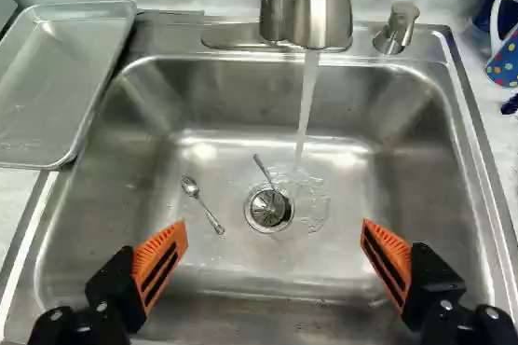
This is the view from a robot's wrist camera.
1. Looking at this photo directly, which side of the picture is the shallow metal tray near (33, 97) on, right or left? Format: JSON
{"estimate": "left"}
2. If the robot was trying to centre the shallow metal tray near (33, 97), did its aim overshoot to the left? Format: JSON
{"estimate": "no"}
